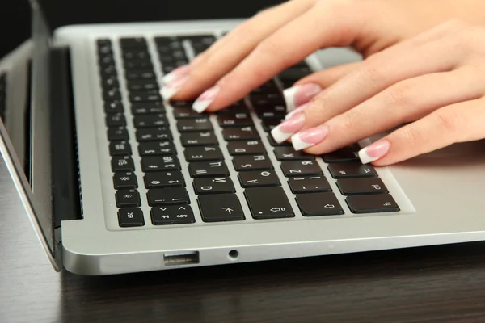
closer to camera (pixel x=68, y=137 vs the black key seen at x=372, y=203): the black key seen at x=372, y=203
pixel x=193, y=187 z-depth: 31.9 centimetres
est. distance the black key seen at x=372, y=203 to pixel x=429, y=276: 3.1 centimetres
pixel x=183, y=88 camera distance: 38.9 centimetres
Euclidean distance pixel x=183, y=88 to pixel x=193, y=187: 8.0 centimetres
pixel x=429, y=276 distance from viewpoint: 29.7 centimetres
